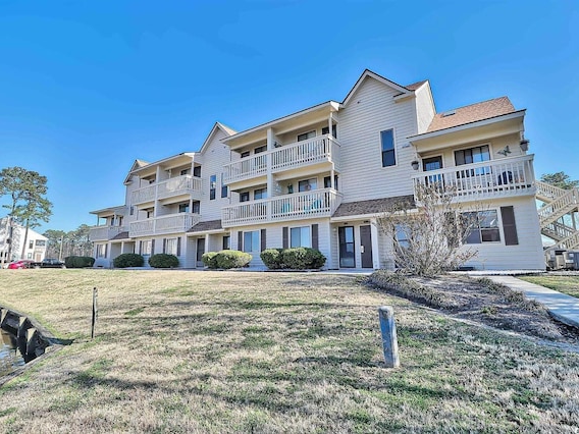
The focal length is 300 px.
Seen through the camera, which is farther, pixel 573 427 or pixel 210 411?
pixel 210 411

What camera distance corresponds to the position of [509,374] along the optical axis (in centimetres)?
325

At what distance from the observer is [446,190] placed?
10099 millimetres

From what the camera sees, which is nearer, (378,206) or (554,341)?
(554,341)

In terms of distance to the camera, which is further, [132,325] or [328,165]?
[328,165]

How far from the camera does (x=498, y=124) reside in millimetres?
13982

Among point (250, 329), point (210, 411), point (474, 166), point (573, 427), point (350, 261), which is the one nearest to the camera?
point (573, 427)

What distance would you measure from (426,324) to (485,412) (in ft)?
7.97

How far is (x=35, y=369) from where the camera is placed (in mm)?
4680

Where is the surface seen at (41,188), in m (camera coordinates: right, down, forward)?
(-42.79, -4.82, 49.12)

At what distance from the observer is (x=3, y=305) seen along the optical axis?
38.3 feet

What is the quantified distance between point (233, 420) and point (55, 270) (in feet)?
79.6

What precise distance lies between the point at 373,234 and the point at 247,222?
8286 mm

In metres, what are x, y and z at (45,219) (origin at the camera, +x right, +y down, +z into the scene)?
(-41.78, 0.45, 48.79)

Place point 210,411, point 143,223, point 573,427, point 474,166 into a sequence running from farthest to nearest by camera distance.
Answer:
1. point 143,223
2. point 474,166
3. point 210,411
4. point 573,427

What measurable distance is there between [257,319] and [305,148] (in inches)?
540

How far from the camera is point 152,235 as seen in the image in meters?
25.7

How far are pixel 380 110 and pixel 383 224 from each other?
31.7 ft

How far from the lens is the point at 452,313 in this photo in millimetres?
5804

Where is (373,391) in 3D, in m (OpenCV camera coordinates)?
(0.83, 1.73, 2.99)

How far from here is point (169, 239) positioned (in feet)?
81.9

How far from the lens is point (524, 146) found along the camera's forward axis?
1345 cm

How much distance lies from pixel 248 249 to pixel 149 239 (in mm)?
12185
